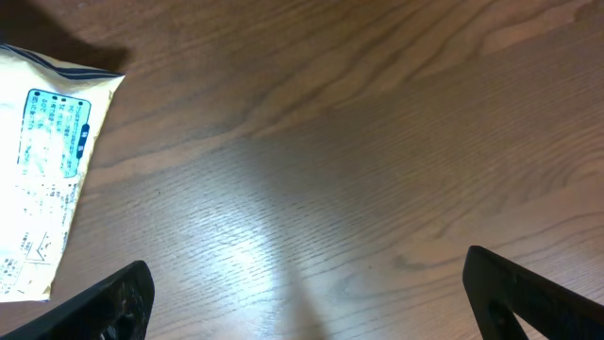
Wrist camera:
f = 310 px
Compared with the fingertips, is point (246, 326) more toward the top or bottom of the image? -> bottom
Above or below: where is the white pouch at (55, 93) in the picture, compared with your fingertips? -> above
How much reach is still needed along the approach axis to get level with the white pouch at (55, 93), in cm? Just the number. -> 12.5
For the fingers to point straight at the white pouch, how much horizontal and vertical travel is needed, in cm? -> left: 15.8, up: 3.4
